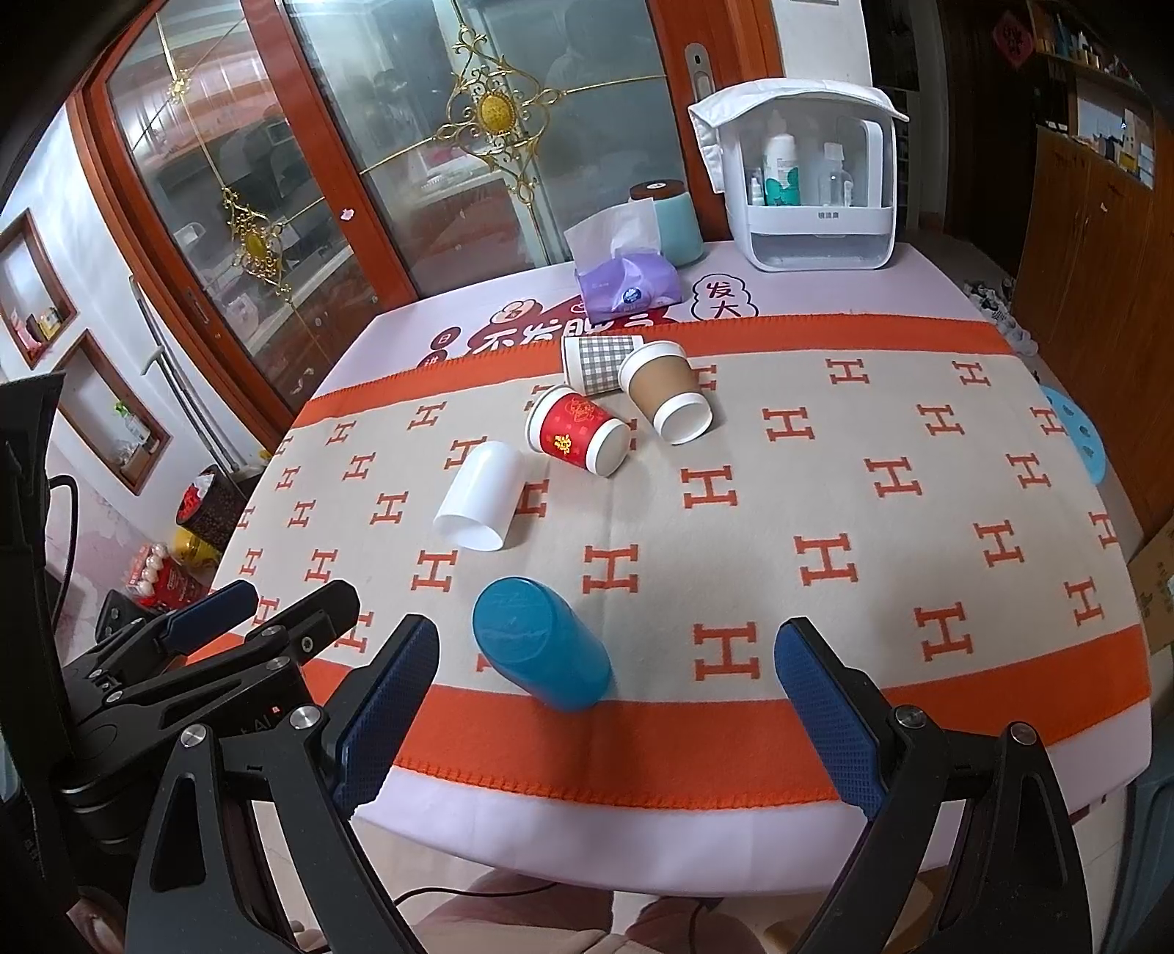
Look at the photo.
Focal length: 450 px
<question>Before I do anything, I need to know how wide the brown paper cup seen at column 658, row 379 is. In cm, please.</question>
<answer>6.3</answer>
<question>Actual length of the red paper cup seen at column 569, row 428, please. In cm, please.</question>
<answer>10.0</answer>
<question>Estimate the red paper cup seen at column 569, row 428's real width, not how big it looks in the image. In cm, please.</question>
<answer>6.1</answer>
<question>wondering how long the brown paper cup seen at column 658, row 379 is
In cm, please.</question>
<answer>10.7</answer>
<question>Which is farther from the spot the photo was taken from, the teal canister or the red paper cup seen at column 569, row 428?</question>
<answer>teal canister</answer>
